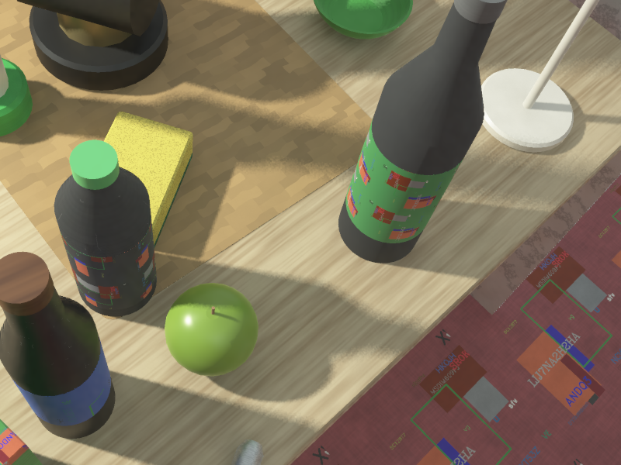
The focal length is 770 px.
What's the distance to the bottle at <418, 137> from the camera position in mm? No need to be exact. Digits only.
534
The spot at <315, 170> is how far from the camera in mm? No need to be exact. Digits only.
736
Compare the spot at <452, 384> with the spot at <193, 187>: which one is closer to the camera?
spot at <193, 187>
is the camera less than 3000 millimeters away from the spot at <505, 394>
Yep
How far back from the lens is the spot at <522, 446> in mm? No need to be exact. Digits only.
1378
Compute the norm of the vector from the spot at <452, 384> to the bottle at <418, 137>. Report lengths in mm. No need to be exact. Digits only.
965
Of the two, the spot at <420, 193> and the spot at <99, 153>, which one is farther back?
spot at <420, 193>
